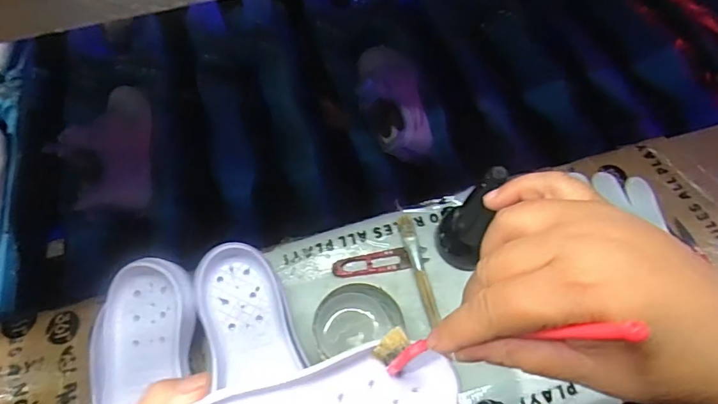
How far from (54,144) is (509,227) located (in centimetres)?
57.8

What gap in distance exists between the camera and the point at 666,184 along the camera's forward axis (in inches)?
21.72

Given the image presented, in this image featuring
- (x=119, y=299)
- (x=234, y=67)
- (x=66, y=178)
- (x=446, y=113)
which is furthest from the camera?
(x=234, y=67)

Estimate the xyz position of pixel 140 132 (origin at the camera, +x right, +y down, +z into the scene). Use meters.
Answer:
(-0.300, -0.095, 0.631)

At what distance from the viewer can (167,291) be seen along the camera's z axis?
0.423 meters

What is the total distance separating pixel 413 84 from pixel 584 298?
556mm

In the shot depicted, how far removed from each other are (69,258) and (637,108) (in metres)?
0.822

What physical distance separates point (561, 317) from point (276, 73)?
0.645m

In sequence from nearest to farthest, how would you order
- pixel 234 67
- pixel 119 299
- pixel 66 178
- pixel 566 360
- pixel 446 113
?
1. pixel 566 360
2. pixel 119 299
3. pixel 66 178
4. pixel 446 113
5. pixel 234 67

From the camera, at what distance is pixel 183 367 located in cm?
40.5

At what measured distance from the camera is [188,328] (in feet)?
1.369

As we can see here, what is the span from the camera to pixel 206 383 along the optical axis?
24.4cm

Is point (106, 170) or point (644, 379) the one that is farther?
point (106, 170)

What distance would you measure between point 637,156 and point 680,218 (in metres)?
0.094

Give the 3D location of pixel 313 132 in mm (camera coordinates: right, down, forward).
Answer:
(-65, -101, 667)

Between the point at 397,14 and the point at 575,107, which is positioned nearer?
the point at 575,107

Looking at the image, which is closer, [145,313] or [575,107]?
[145,313]

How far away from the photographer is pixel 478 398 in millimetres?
431

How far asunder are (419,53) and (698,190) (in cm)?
42.7

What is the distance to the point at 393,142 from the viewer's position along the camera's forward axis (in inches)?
23.56

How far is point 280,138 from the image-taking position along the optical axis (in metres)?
0.666

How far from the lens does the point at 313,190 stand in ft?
2.001

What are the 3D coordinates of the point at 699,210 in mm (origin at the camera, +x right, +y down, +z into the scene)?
(397, 10, 535)
